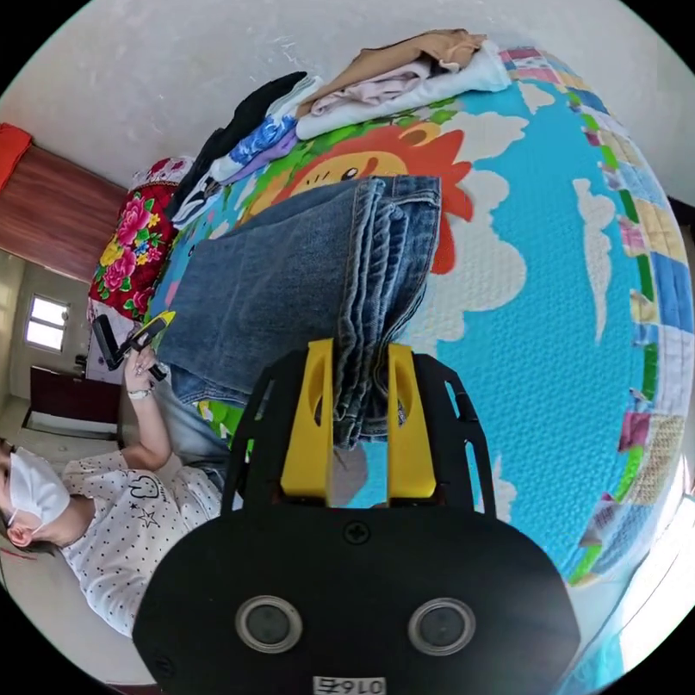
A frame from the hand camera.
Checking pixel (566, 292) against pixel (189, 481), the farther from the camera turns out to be pixel (189, 481).
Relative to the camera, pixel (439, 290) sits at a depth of 24.9 centimeters.
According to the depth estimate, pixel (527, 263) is 19.8 centimeters from the camera.
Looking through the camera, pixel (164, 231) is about 100.0 centimeters away.
